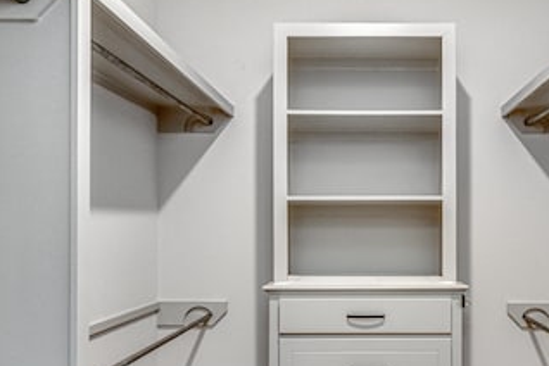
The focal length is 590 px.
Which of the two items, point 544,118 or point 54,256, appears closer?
point 54,256

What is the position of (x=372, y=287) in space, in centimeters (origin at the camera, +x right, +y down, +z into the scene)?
(33, 35, 195)

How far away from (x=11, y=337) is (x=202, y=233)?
1.32 meters

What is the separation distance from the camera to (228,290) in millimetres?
2527

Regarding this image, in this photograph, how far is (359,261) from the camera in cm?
242

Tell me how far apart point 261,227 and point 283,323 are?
62 cm

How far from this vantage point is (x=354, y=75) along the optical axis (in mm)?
2496

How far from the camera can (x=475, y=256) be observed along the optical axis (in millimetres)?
2373

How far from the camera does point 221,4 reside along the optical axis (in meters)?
2.63

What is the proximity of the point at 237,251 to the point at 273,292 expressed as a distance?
552 millimetres

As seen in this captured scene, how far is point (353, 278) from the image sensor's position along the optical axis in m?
2.23

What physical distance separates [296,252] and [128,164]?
0.73 m

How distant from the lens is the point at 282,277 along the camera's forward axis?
2.16m

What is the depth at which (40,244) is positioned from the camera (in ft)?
4.22

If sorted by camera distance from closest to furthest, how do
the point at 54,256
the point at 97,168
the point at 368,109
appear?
the point at 54,256 → the point at 97,168 → the point at 368,109

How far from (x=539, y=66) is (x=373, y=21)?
0.72 metres

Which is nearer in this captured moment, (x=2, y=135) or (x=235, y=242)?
(x=2, y=135)

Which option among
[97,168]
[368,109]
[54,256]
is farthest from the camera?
[368,109]

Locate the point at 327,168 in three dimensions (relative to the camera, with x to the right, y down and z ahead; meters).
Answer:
(0.23, -0.06, 2.49)

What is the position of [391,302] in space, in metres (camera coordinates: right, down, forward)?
(0.40, 0.41, 1.95)

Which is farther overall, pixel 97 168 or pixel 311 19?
pixel 311 19

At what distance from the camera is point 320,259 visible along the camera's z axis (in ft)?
8.02

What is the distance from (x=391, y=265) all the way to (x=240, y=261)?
2.09ft
